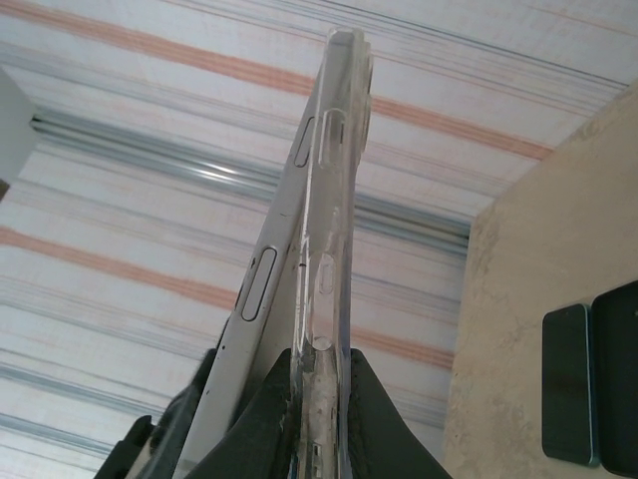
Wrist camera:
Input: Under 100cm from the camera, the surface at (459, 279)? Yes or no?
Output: Yes.
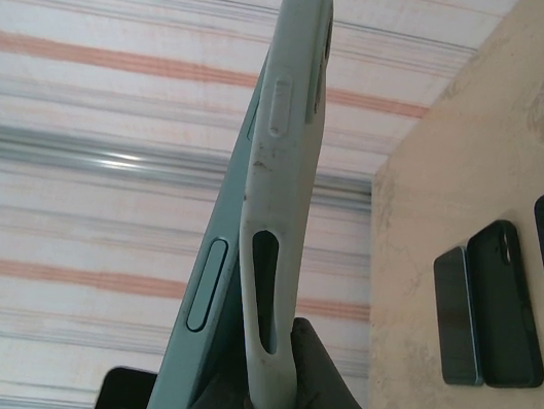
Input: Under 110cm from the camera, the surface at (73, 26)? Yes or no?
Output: Yes.
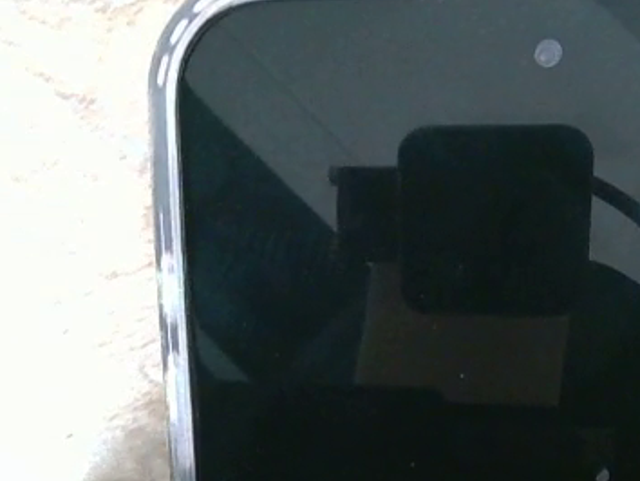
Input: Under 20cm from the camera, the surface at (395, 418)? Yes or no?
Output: Yes.
